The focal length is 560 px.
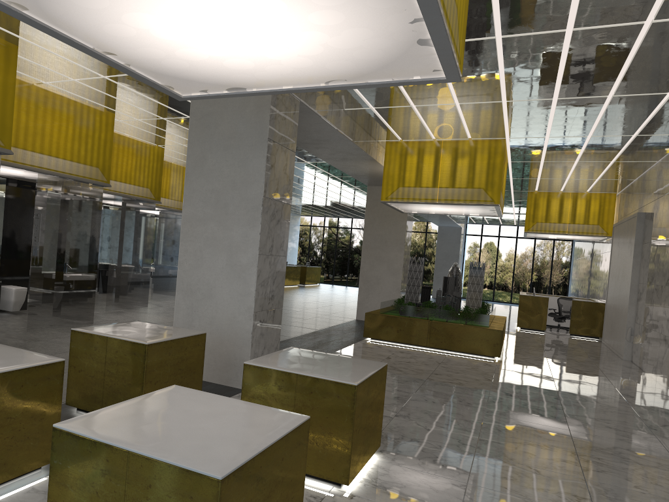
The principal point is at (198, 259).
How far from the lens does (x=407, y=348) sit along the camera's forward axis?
16.0 metres

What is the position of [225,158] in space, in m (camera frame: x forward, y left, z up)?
(9.96, -0.48, 1.80)

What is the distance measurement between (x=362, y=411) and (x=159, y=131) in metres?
13.2

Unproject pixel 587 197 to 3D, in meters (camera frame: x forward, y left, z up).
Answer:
(22.77, -15.85, 2.55)

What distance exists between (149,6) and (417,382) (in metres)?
9.89

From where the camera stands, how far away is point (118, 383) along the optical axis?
7.21 metres

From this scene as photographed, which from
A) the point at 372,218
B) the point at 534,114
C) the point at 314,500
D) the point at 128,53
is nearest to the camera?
the point at 128,53

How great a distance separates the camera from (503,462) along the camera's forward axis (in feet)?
23.3

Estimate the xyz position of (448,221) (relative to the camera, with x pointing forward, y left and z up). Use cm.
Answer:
(3681, -1648, 248)

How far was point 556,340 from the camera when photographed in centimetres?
2098

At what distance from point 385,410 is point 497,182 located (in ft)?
28.7

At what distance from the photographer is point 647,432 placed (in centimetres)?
910

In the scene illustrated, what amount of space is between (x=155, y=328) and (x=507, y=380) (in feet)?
28.8

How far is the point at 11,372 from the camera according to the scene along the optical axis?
5.13 metres

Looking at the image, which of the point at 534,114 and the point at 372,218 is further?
the point at 372,218

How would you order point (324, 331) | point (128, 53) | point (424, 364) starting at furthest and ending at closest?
point (324, 331) → point (424, 364) → point (128, 53)

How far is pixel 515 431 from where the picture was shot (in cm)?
850

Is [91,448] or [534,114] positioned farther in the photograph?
[534,114]

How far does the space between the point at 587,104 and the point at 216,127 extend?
25.0ft

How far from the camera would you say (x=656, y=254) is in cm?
1509

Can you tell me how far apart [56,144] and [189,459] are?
11.7 m

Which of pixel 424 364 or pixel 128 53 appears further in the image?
pixel 424 364

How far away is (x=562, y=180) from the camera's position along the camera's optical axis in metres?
20.4
